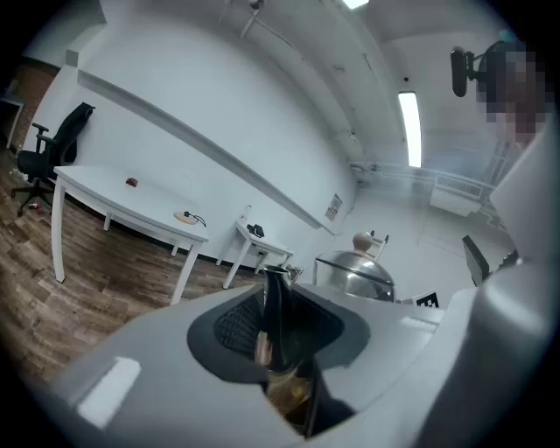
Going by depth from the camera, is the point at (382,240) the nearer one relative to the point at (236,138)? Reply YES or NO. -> NO
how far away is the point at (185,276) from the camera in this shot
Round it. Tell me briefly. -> I'd estimate 72 centimeters.
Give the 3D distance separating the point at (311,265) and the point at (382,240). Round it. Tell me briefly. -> Estimated: 184 centimeters.
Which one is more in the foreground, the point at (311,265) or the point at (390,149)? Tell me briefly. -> The point at (390,149) is nearer the lens.
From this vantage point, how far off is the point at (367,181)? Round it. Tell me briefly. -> Approximately 306 centimeters.
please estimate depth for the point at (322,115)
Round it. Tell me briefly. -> It's roughly 193 centimeters from the lens.
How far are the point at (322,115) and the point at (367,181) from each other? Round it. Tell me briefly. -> I get 211 centimeters.
